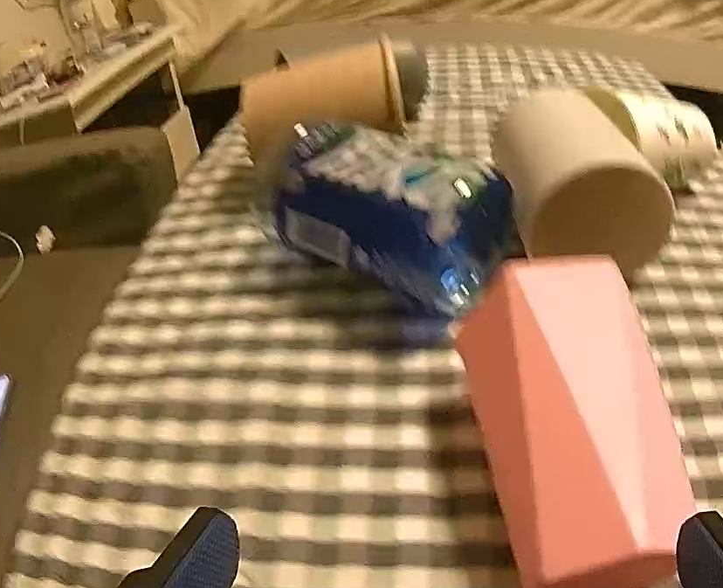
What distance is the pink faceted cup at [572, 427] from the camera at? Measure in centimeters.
It's roughly 12.9 cm from the lens.

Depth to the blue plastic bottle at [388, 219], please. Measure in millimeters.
About 206 mm.

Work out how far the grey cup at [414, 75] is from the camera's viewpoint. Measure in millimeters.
Roughly 373 mm from the viewpoint.

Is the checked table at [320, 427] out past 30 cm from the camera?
No

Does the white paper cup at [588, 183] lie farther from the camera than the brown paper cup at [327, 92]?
No

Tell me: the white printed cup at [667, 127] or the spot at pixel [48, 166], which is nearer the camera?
Pretty sure it's the white printed cup at [667, 127].

